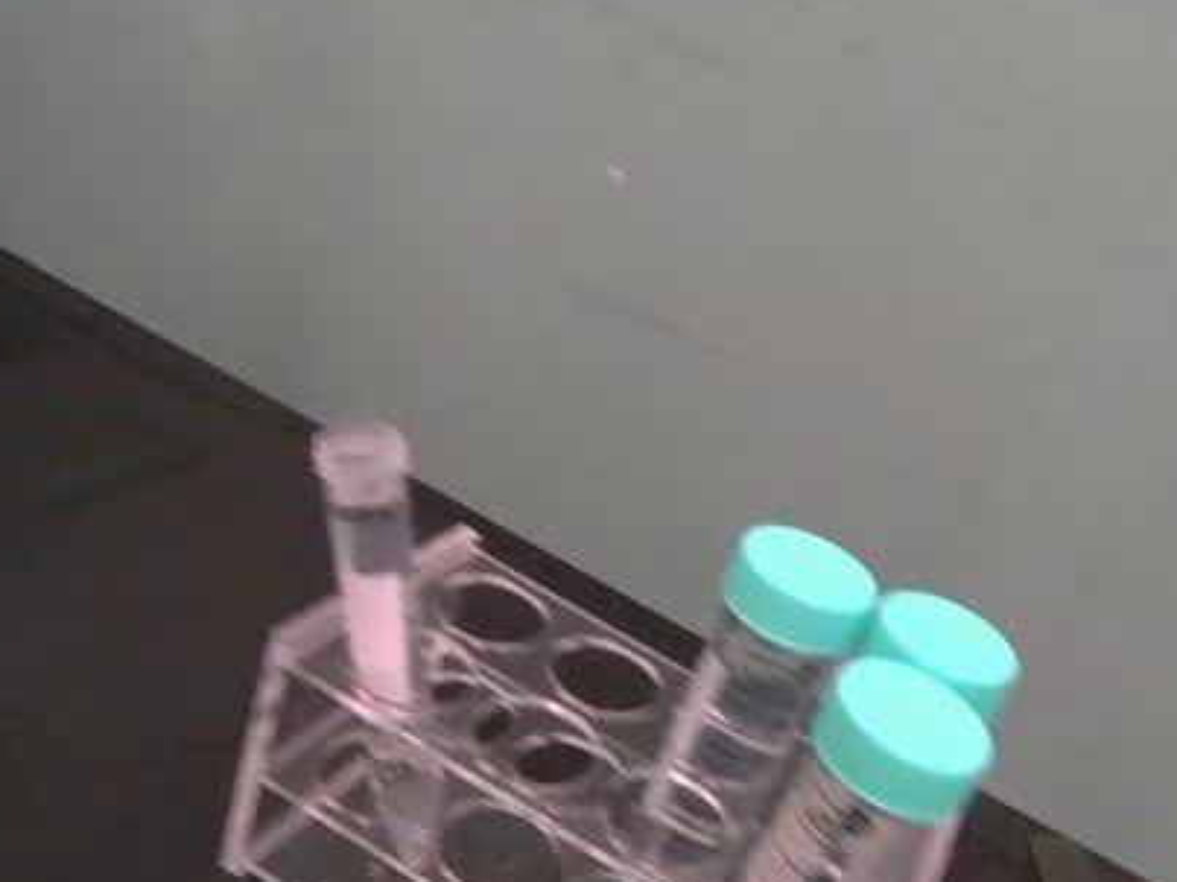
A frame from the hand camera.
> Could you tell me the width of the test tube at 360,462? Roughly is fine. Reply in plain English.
The test tube at 360,462: about 15 millimeters.
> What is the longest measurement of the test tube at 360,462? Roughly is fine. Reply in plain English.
Probably 64 millimeters.
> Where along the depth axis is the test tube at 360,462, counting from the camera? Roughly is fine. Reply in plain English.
242 millimeters or so.
